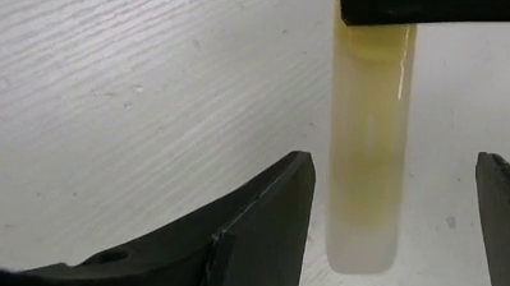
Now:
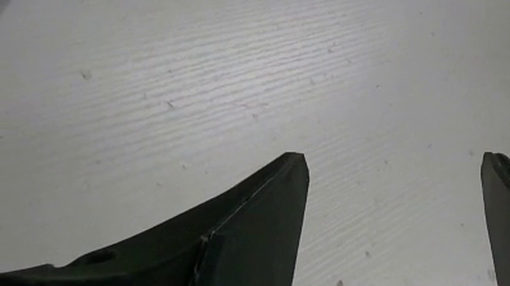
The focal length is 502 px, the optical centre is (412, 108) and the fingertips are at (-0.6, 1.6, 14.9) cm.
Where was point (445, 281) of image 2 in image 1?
[402, 242]
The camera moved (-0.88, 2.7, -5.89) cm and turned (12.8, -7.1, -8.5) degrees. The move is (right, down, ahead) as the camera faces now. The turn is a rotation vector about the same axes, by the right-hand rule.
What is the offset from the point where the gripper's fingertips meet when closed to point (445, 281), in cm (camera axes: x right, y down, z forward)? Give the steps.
In image 1: (402, 242)
Lens distortion: small
With the camera's turn undone = (402, 242) rotated by (-12.8, 7.1, 8.5) degrees = (436, 374)
Shift in y = 374 − 281 = 93 px
Pixels from centre = 374 − 108 = 266 px
Depth = (focal length × move down − pixels from centre × move ahead) ÷ shift = (502 × 2.7 − 266 × (-5.89)) ÷ 93 = (1355.4 − (-1566.74)) ÷ 93 = 2922.14 ÷ 93 = 31.4 cm
Right of the camera = (x − centre x) × depth ÷ focal length = (445 − 412) × 31.4 ÷ 502 = 2.1 cm
Down from the camera = (y − centre y) × depth ÷ focal length = (281 − 108) × 31.4 ÷ 502 = 10.8 cm
From the fingertips = (right, down, depth) − fingertips = (2.1, 10.8, 31.4) − (-0.6, 1.6, 14.9) = (2.7, 9.2, 16.5) cm
Would closing now pinch that exact spot? no
